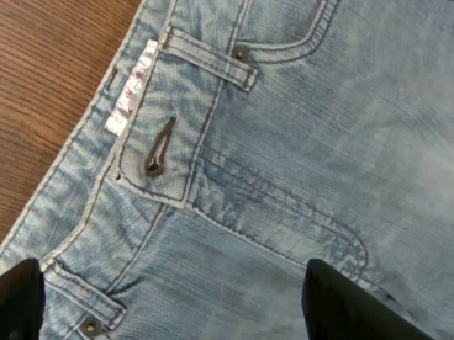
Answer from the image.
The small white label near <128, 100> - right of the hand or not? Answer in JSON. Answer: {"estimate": false}
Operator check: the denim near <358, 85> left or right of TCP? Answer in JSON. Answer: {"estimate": "right"}
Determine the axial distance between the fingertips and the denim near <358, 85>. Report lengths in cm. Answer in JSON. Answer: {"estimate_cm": 15.7}
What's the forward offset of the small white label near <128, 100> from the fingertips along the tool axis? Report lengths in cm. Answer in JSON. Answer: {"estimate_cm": 12.1}
